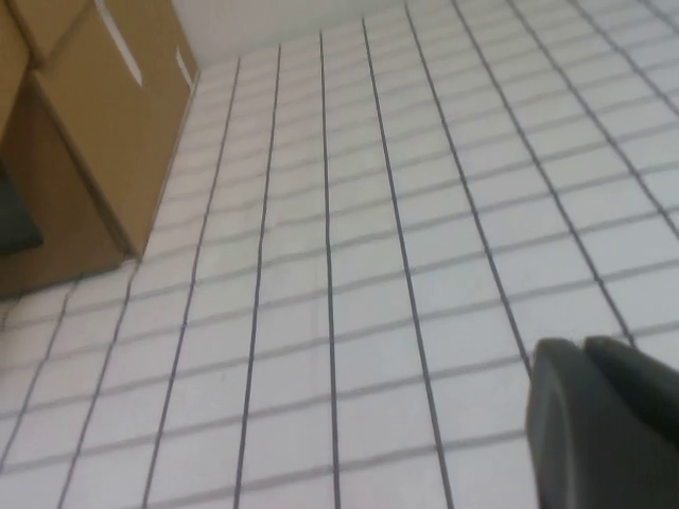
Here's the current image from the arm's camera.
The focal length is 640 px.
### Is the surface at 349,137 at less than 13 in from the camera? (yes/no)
No.

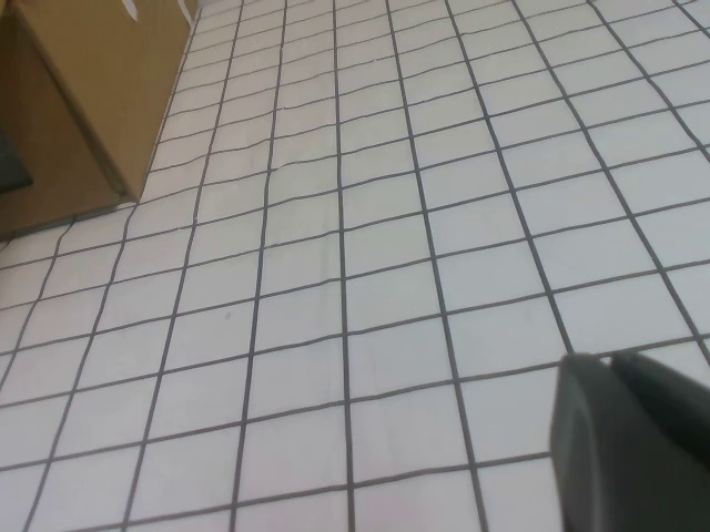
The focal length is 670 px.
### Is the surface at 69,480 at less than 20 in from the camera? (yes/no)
Yes.

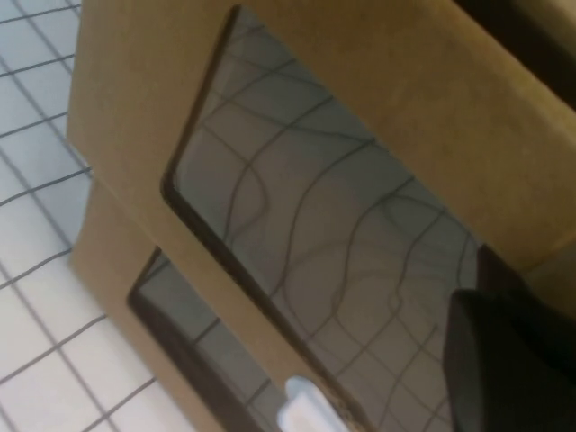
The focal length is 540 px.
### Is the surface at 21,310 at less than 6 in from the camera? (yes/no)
No.

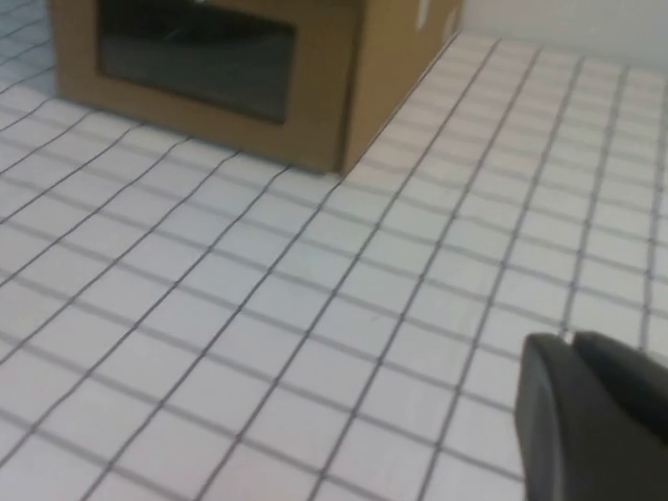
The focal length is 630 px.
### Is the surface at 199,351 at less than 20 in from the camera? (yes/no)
Yes.

